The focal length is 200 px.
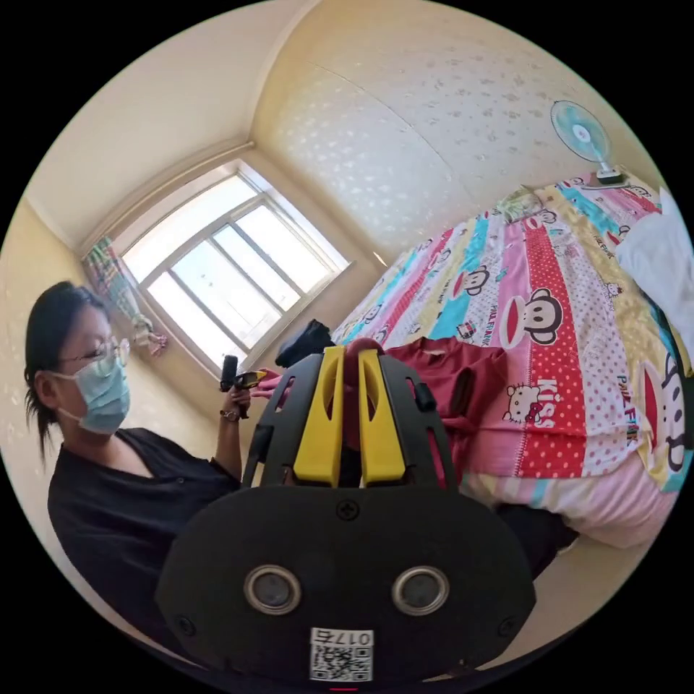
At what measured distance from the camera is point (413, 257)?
64.25 inches

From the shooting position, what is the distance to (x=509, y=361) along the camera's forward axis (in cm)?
37.3

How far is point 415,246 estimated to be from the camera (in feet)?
6.087

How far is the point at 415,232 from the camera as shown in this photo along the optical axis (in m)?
1.730

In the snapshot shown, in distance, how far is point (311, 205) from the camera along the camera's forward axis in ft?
6.801

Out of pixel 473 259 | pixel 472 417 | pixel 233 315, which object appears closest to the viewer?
pixel 472 417

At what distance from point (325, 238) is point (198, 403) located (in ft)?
7.278

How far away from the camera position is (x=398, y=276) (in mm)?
1560

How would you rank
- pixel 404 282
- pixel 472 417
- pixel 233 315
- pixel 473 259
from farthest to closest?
1. pixel 233 315
2. pixel 404 282
3. pixel 473 259
4. pixel 472 417

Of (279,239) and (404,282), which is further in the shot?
(279,239)

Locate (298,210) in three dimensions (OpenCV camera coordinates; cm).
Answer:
(-57.4, -168.7, 201.0)

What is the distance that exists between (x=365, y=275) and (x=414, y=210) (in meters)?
0.954

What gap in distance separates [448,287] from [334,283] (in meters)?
1.554

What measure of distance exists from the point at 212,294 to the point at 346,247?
1.609m

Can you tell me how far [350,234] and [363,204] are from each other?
474 mm

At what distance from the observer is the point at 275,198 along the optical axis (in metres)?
2.006

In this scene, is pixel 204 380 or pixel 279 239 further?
pixel 279 239

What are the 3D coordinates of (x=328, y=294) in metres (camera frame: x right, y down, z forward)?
(-0.200, -0.646, 2.160)

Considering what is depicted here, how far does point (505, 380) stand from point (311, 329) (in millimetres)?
1051

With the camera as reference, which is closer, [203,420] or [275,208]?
[203,420]

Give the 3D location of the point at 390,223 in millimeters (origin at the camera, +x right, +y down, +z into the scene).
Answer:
(456, -1340, 1815)

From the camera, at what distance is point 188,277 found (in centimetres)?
167.9

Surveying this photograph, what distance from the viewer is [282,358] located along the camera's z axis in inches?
43.01
